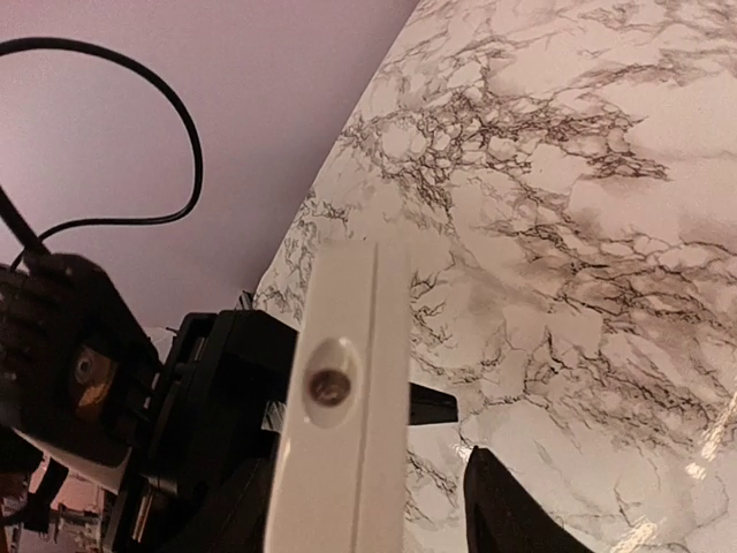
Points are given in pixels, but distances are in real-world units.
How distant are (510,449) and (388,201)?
31.1 cm

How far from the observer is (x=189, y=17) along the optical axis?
0.527 m

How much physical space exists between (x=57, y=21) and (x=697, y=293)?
2.809 ft

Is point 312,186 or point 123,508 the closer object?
point 123,508

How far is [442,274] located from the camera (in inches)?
13.65

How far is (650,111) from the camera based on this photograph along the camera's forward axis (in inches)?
8.64

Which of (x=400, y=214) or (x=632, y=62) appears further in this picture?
(x=400, y=214)

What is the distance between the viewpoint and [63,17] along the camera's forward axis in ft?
1.420

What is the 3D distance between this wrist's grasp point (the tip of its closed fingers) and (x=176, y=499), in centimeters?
6.3

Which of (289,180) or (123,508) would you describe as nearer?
(123,508)

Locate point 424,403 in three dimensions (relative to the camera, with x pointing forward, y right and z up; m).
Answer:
(0.146, 0.025, -0.050)

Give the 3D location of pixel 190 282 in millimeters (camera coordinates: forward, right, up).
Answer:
(710, -321, -17)

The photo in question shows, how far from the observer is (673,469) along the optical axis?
0.480ft

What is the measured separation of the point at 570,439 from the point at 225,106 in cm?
66.5

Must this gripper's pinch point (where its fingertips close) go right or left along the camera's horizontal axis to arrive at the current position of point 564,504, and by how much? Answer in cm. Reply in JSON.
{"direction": "right", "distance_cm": 12.1}

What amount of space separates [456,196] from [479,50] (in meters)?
0.209

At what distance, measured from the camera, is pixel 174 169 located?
2.027 ft

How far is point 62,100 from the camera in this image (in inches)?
19.31

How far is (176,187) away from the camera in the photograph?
63.0 centimetres

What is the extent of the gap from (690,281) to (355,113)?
57.6cm

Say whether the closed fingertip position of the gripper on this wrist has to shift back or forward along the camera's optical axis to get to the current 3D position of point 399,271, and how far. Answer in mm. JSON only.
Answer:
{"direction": "back", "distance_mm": 21}

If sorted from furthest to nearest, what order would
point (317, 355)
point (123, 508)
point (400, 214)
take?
point (400, 214) → point (123, 508) → point (317, 355)

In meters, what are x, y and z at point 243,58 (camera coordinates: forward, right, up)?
(0.590, -0.198, 0.368)

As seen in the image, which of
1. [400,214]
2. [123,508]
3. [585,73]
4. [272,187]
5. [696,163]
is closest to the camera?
[123,508]

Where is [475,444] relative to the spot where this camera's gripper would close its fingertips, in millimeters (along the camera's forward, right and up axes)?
(164, 80, -70)

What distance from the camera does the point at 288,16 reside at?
1.938 feet
